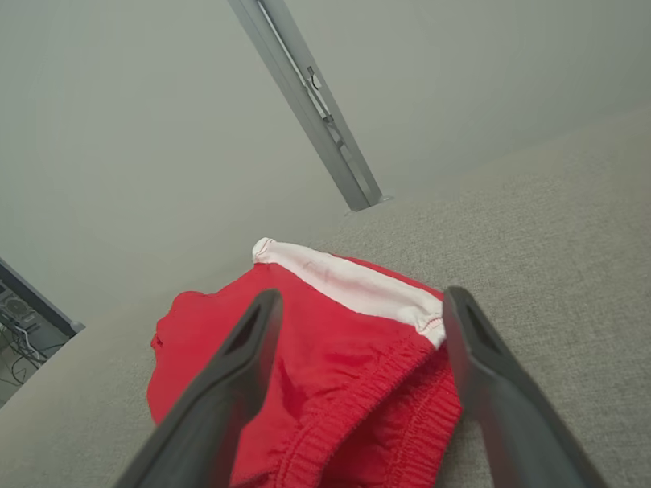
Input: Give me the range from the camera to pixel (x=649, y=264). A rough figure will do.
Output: Around 0.17 m
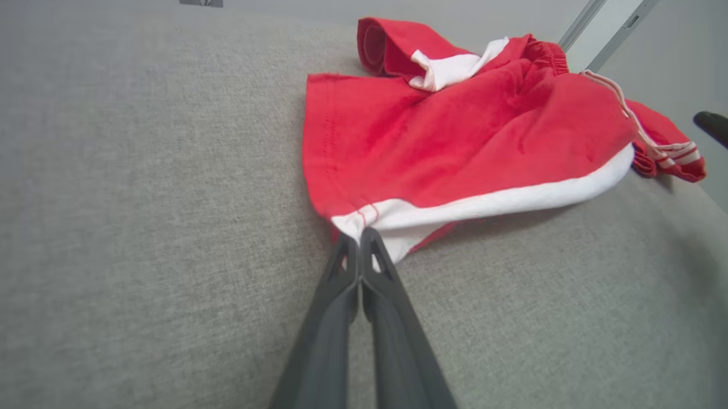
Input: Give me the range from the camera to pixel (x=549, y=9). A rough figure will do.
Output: Around 0.75 m
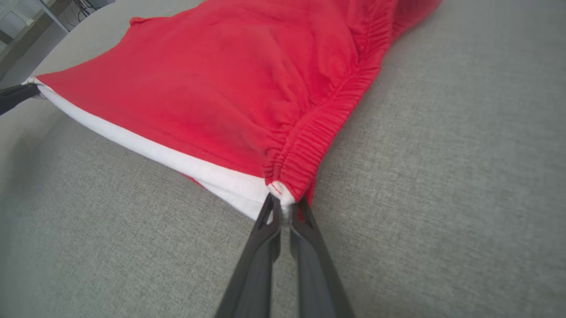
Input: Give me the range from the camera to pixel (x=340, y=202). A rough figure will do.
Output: Around 0.11 m
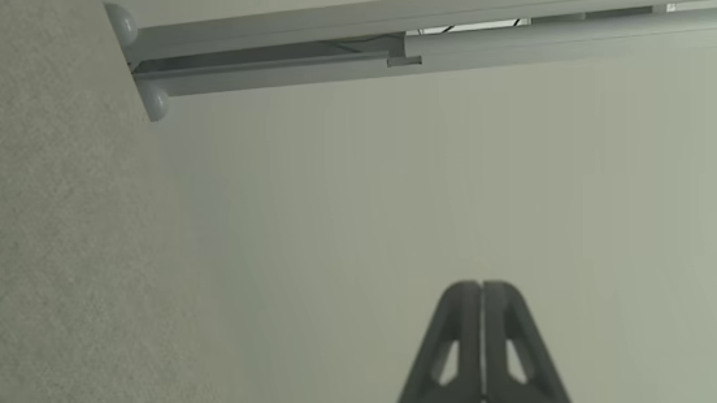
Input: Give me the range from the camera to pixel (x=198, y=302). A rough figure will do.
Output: Around 0.38 m
